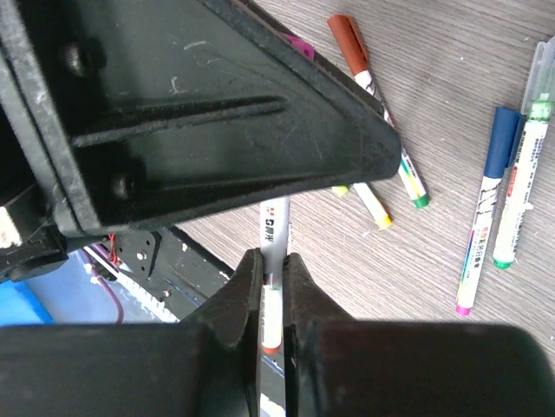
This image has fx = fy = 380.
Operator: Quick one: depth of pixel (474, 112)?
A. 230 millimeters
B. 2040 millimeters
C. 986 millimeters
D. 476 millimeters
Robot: A.
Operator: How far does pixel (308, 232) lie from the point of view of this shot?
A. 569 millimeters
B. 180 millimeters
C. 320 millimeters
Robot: C.
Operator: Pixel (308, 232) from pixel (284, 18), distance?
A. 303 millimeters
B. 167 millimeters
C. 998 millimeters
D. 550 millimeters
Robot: B.
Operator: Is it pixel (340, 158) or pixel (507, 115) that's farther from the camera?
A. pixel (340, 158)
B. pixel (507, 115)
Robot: B.
